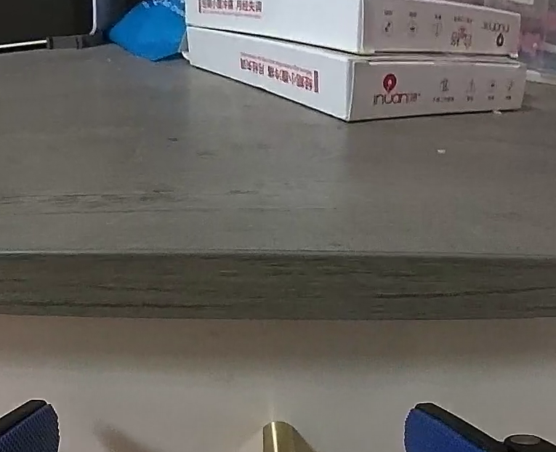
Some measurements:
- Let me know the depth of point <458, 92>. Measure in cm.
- Depth: 24.3 centimeters.
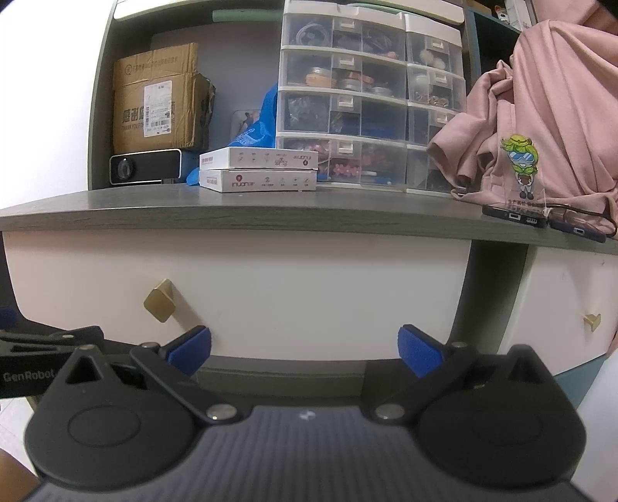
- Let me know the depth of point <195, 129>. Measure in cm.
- Depth: 56.1 centimeters.
